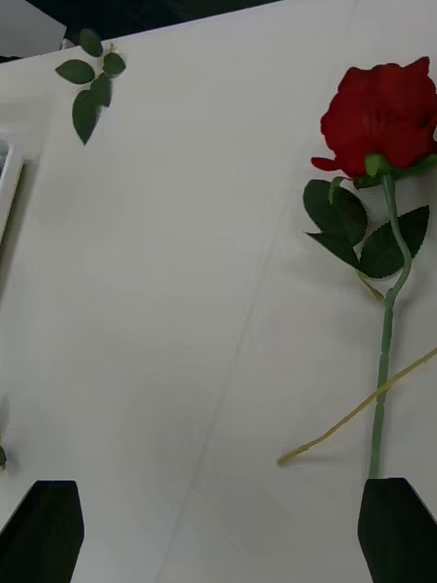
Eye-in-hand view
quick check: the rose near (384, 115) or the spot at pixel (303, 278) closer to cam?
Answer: The rose near (384, 115)
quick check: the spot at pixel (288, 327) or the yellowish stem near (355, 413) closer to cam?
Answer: The yellowish stem near (355, 413)
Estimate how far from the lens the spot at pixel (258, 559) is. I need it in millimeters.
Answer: 301 millimeters
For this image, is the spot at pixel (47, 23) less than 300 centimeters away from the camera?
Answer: Yes
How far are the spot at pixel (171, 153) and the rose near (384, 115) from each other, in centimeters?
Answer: 26.1 centimeters
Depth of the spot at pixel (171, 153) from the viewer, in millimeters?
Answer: 438 millimeters
